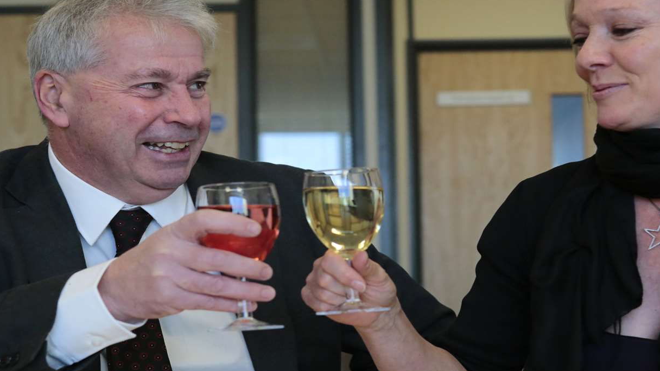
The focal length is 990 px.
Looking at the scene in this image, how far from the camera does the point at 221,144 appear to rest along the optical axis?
4.97 m

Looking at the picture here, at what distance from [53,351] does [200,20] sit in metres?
0.85

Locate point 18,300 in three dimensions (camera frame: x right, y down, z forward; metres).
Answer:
(-0.44, 0.16, 1.42)

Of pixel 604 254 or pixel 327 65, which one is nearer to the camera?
pixel 604 254

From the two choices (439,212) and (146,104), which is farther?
(439,212)

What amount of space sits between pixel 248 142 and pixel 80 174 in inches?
115

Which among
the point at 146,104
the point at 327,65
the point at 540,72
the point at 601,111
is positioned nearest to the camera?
the point at 601,111

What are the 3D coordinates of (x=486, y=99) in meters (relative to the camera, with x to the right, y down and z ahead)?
(1.07, -0.59, 6.77)

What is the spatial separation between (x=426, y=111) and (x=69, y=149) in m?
4.94

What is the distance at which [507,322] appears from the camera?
70.0 inches

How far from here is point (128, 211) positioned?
78.3 inches

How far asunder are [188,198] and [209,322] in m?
0.29

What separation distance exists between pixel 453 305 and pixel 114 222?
16.5 feet

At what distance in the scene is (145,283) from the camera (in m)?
1.29

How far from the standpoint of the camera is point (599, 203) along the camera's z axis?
67.6 inches

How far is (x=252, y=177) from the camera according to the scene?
2147mm

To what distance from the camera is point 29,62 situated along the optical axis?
2.12m

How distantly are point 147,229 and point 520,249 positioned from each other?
2.40 feet

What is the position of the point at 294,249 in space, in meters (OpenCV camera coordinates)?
(-0.07, 0.13, 2.05)

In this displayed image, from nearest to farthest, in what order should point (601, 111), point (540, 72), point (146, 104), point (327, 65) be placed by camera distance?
1. point (601, 111)
2. point (146, 104)
3. point (327, 65)
4. point (540, 72)

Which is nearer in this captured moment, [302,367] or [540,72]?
[302,367]

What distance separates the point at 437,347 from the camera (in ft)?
5.73

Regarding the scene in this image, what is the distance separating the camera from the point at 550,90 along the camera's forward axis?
6.72 m
